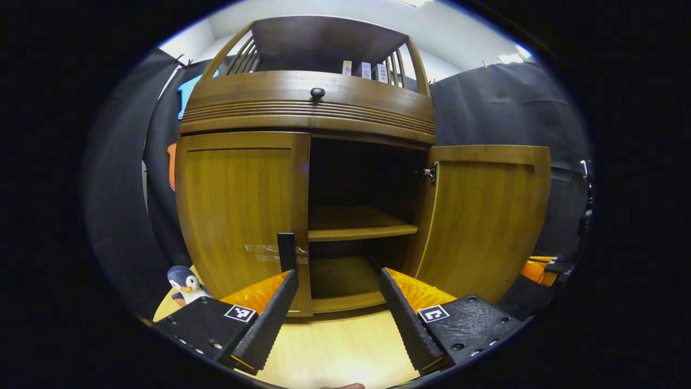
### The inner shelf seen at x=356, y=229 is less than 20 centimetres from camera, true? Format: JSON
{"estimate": false}

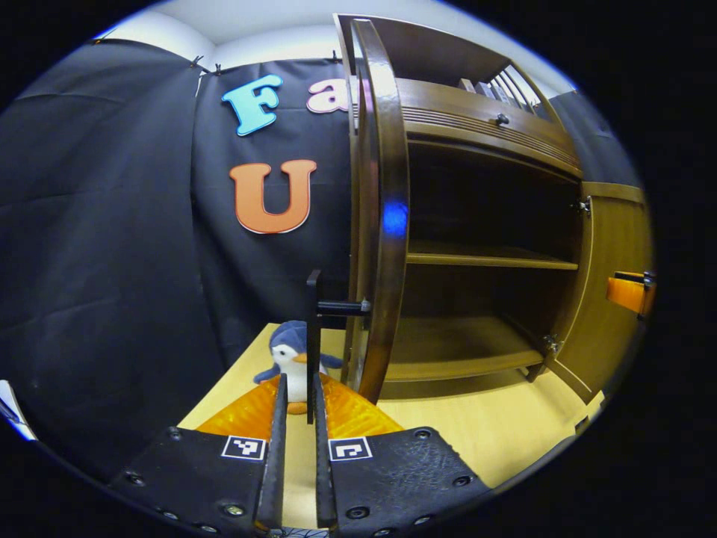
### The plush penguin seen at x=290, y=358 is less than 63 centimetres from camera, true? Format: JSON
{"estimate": true}

